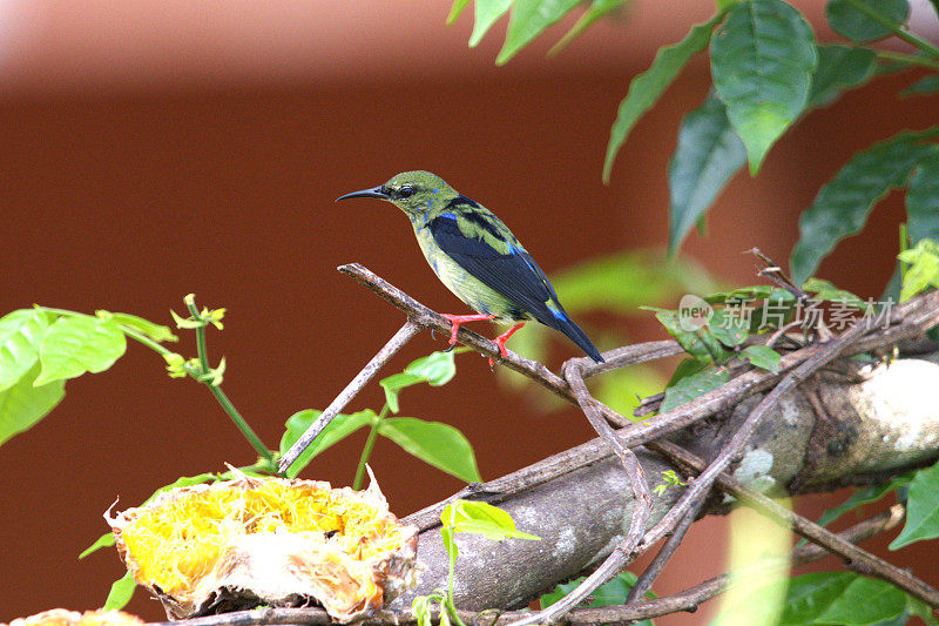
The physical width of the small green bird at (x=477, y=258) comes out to 4 cm.
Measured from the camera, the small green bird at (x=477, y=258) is 53 cm away.
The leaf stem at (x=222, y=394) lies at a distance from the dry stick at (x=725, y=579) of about 21 cm.
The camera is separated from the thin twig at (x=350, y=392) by 44 cm.
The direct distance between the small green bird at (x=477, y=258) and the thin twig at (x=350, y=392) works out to 11 cm.
